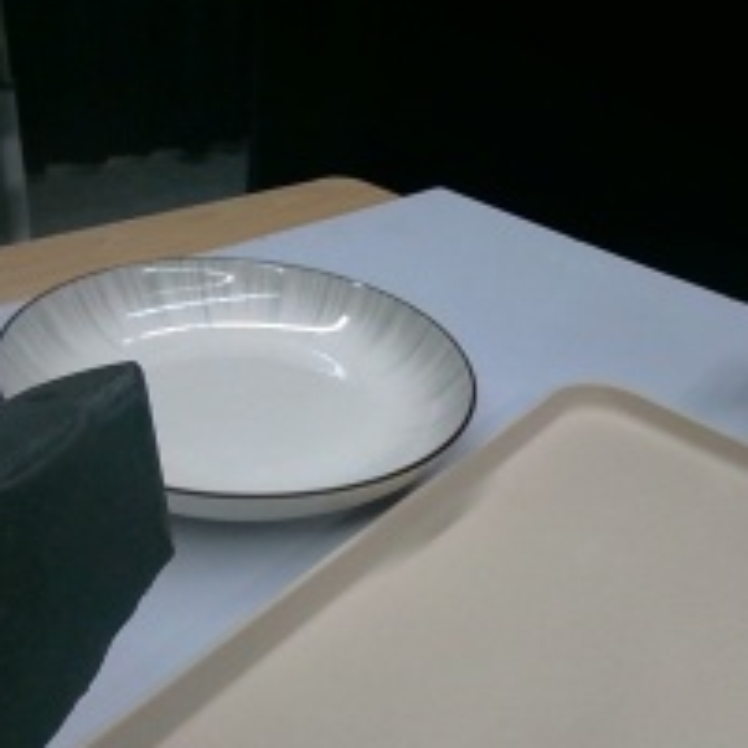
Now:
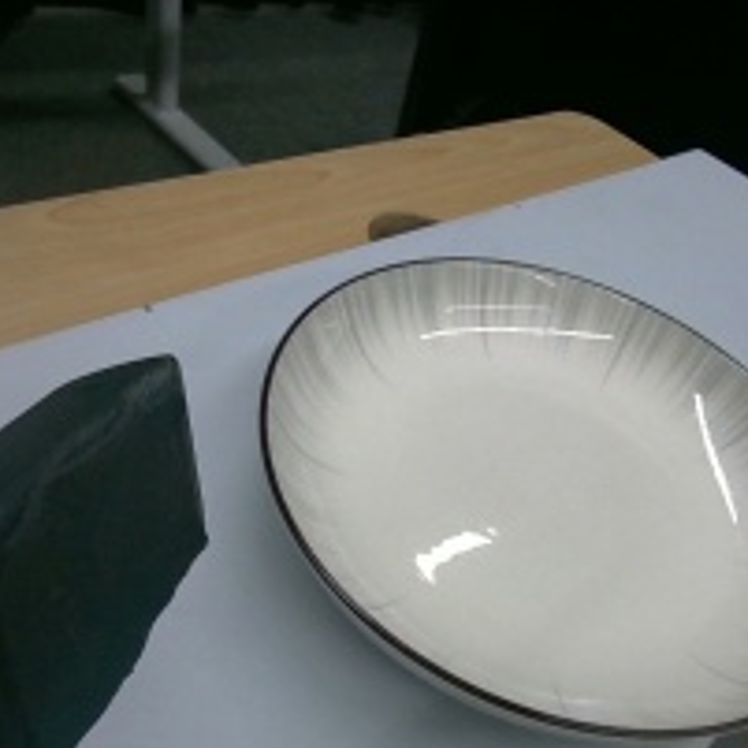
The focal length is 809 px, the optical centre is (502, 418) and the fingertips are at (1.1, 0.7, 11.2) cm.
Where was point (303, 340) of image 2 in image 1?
[36, 316]
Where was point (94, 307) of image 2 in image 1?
out of view
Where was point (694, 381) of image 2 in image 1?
[375, 322]
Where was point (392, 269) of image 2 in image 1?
[117, 269]
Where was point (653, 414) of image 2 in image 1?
[352, 351]
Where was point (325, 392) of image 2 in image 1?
[57, 348]
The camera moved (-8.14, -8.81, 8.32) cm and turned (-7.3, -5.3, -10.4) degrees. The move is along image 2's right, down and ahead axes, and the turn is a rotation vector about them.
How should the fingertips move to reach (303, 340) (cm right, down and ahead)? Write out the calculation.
Same point in image 1: (36, 316)
Lens distortion: small
With the camera's turn undone = (36, 316) rotated by (7.3, 5.3, 10.4) degrees = (153, 141)
Disparity in y = 141 - 340 = -199 px
Pixels from centre = 141 - 418 = -277 px
Depth = (focal length * move down - pixels from centre * move ahead) / disparity = (809 * (-8.81) - (-277) * 8.32) / (-199) = (-7127.29 - (-2304.64)) / (-199) = -4822.65 / (-199) = 24.2 cm
Right of the camera = (x - centre x) * depth / focal length = (303 - 502) * 24.2 / 809 = -6.0 cm
Down from the camera = (y - centre y) * depth / focal length = (340 - 418) * 24.2 / 809 = -2.3 cm
From the fingertips = (right, down, depth) - fingertips = (-6.0, -2.3, 24.2) - (1.1, 0.7, 11.2) = (-7.1, -3.0, 13.0) cm
Would the fingertips close on that exact spot? no
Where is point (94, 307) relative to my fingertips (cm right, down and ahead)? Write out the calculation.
Same point in image 1: out of view, so can't triangulate
Depth by eye ~ 29.5 cm
Right of the camera = (x - centre x) * depth / focal length = (94 - 502) * 29.5 / 809 = -14.9 cm
Down from the camera = (y - centre y) * depth / focal length = (307 - 418) * 29.5 / 809 = -4.0 cm
From the fingertips = (right, down, depth) - fingertips = (-14.9, -4.0, 29.5) - (1.1, 0.7, 11.2) = (-16.0, -4.7, 18.3) cm
Would the fingertips close on that exact spot? no
